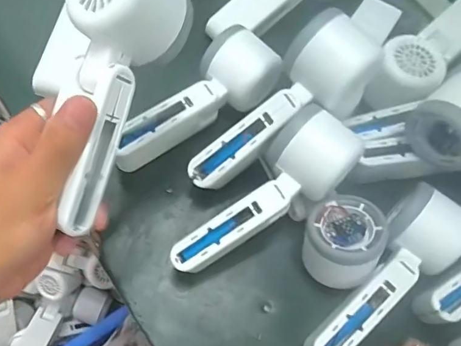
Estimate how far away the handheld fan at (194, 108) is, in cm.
38.9
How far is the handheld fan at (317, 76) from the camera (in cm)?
36.4
